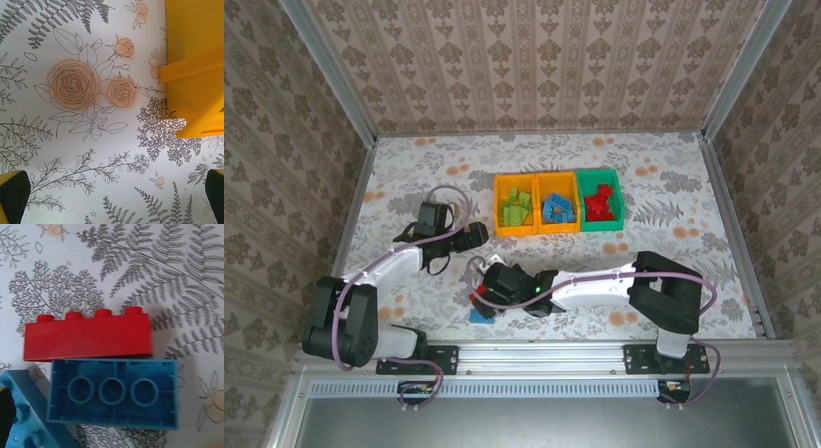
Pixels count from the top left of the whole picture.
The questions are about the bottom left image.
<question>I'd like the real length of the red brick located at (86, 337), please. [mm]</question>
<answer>65 mm.</answer>
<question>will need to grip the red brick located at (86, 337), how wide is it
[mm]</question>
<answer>20 mm.</answer>
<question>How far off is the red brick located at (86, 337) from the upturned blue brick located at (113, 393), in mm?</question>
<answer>32 mm.</answer>
